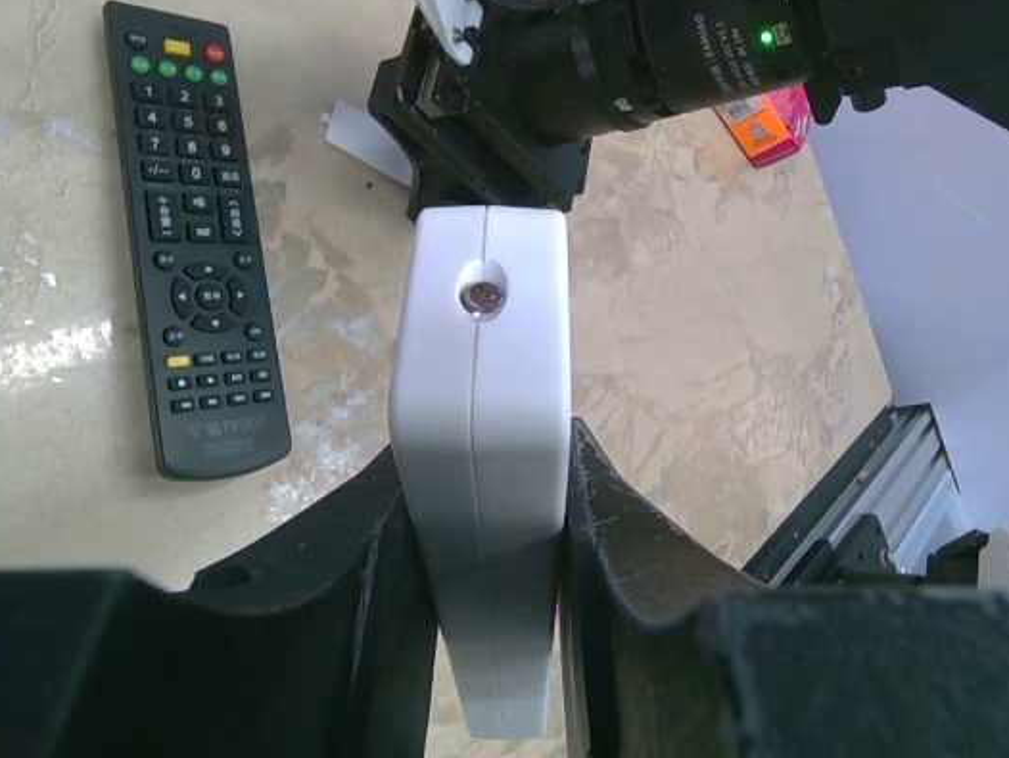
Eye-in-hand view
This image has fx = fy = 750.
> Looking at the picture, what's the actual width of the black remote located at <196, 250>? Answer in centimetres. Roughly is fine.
4 centimetres, roughly.
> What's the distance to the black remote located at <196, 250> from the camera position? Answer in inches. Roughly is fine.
About 11 inches.
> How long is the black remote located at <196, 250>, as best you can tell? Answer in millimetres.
Roughly 183 millimetres.
